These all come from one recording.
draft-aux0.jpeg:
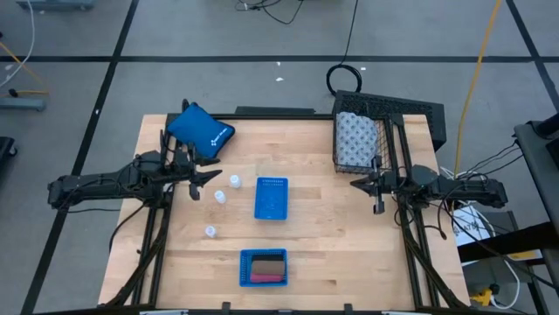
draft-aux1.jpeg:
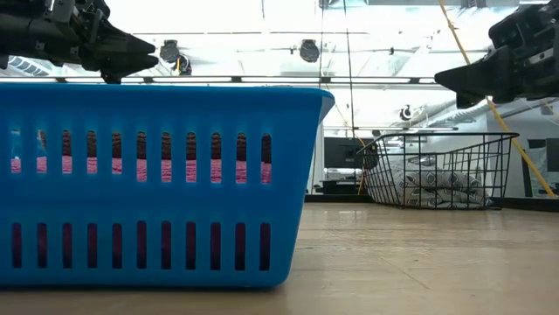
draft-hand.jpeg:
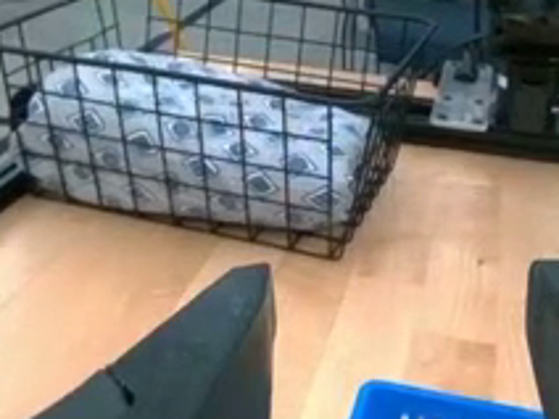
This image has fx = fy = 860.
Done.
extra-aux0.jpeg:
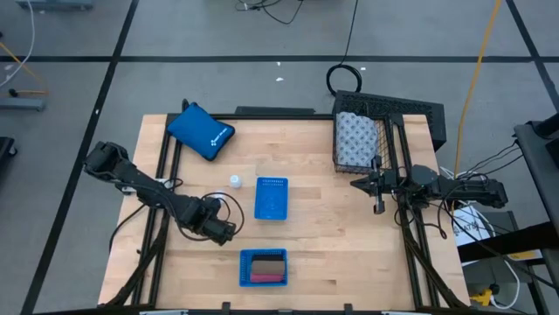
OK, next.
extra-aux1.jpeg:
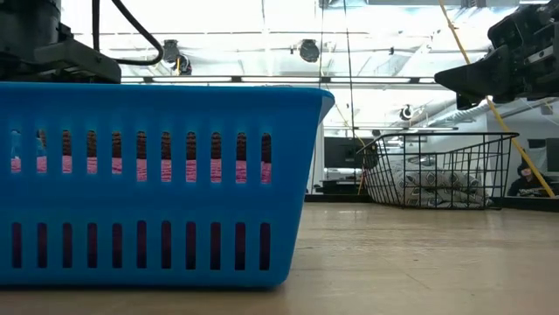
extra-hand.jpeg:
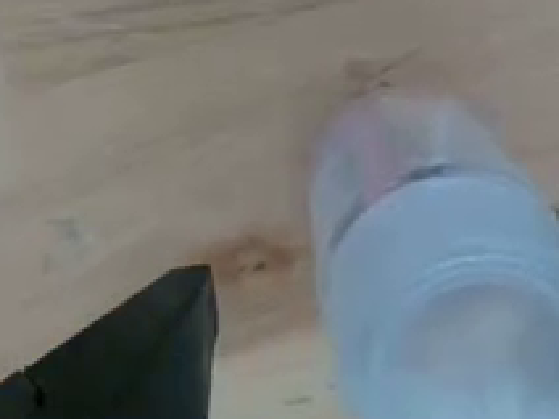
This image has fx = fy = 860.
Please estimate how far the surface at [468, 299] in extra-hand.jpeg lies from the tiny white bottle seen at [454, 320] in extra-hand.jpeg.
3 mm
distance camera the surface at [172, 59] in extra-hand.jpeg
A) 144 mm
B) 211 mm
A)
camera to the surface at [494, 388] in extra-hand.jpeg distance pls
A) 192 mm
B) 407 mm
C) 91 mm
C)
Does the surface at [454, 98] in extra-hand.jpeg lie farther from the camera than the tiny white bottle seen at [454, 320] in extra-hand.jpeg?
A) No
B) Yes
B)
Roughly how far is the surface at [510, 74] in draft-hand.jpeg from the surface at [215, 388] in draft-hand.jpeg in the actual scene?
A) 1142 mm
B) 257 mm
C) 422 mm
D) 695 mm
D)
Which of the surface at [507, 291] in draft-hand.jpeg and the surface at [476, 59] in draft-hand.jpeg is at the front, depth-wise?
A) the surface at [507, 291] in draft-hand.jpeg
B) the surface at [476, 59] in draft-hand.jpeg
A)
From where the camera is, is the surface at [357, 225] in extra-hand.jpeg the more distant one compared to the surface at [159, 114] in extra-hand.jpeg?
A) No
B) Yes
A)
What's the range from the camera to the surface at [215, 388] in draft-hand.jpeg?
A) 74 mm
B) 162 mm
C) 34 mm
A)
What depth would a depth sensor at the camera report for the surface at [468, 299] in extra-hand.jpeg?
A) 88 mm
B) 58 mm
A)
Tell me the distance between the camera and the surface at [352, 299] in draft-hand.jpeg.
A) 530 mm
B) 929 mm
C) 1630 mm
A)
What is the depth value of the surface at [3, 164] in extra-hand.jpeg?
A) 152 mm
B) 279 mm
A)
